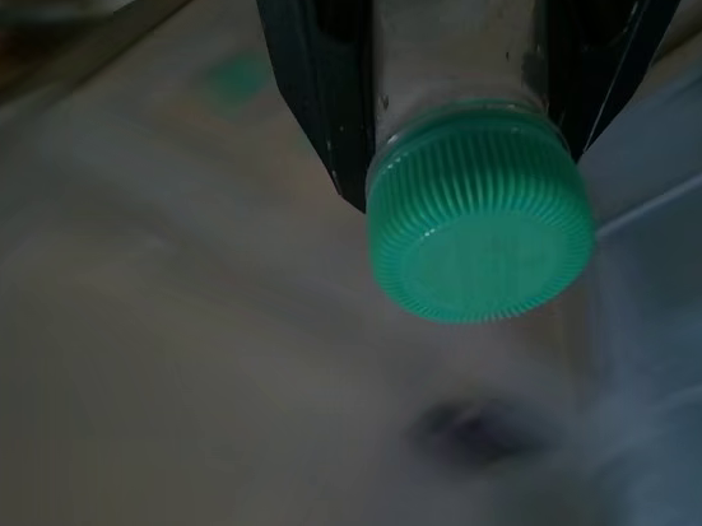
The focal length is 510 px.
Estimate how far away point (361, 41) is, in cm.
7.0
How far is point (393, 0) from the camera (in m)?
0.07
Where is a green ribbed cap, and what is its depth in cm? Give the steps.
Location: (482, 227)
Edges: (369, 231), (585, 195)
Apparent size = √((585 − 369)² + (231 − 195)²) = 219 px
Physical size ≈ 2.9 cm
Depth = focal length × physical size ÷ apparent size = 510 × 2.9 ÷ 219 = 6.8 cm
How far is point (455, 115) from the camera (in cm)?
6.6
